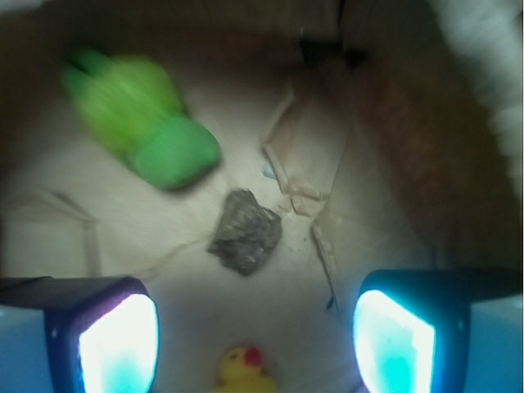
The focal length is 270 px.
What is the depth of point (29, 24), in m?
0.087
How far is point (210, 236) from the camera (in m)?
0.140
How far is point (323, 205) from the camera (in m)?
0.144
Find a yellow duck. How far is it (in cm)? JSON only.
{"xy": [243, 371], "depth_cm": 12.0}
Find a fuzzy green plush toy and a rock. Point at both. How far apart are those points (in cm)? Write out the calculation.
Fuzzy green plush toy: pixel (143, 123), depth ≈ 10.9 cm
Rock: pixel (244, 232), depth ≈ 12.9 cm
Difference across the image ≈ 6.2 cm
Depth difference = 12.9 - 10.9 = 2.0 cm
Distance = √(difference across the image² + depth difference²) = √(6.2² + 2.0²) = 6.5 cm
